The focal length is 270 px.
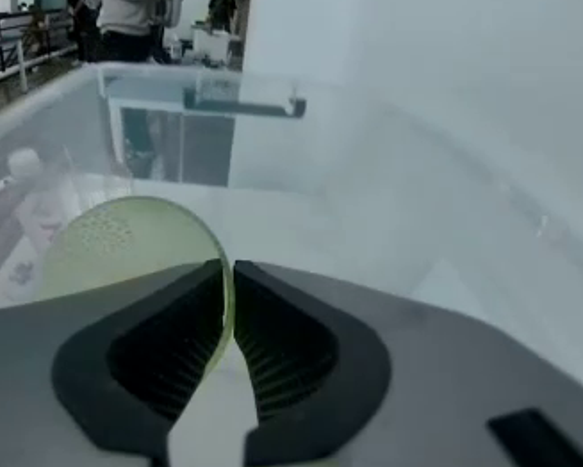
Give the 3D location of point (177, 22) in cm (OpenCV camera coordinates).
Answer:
(-72.4, -138.3, 130.7)

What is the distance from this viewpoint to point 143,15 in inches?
42.68

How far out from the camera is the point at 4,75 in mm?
2161

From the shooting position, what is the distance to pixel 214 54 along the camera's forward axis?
133.2cm

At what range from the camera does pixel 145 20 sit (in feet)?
3.676

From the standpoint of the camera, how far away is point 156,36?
1.280 meters

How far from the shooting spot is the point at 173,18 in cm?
125.7

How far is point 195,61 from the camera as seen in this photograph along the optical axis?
4.077ft

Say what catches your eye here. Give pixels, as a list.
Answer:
- pale green translucent cup [123, 245]

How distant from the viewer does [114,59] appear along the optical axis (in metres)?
1.199
